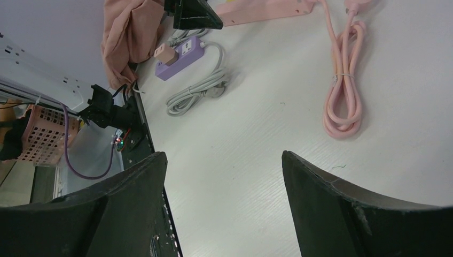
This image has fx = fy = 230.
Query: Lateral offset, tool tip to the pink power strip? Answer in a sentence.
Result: With respect to the gripper tips, the lateral displacement of the pink power strip is 3.2 cm to the right.
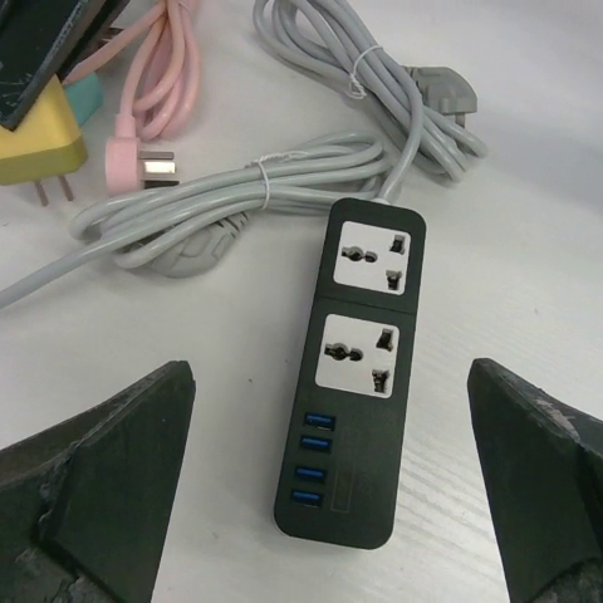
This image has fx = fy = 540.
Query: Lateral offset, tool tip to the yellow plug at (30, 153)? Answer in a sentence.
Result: With respect to the gripper tips, the lateral displacement of the yellow plug at (30, 153) is 14.0 cm to the left.
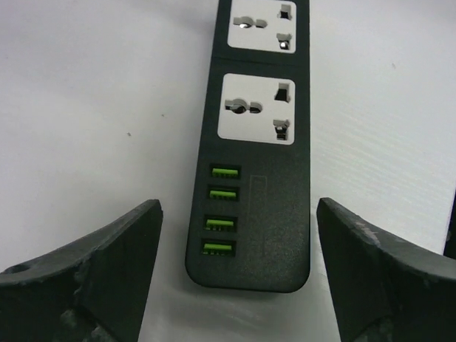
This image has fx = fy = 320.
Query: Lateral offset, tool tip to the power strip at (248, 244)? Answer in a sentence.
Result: With respect to the gripper tips, the lateral displacement of the power strip is 0.4 cm to the right.
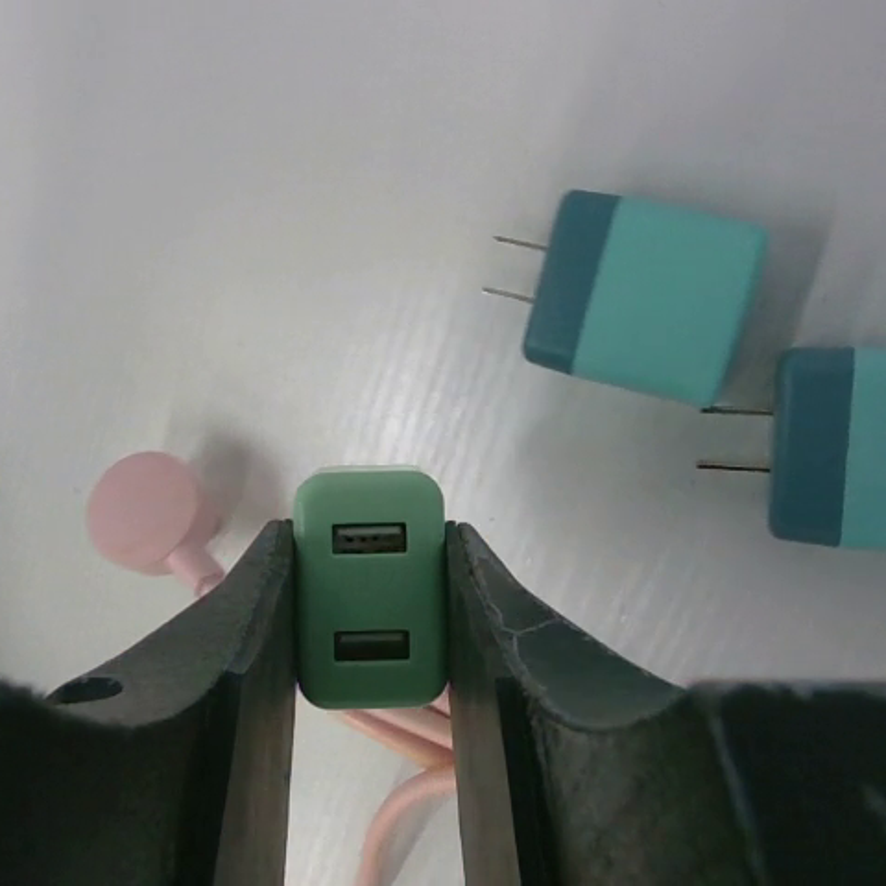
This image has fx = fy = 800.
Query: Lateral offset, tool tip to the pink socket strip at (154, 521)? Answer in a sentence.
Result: With respect to the gripper tips, the lateral displacement of the pink socket strip at (154, 521) is 6.6 cm to the left.
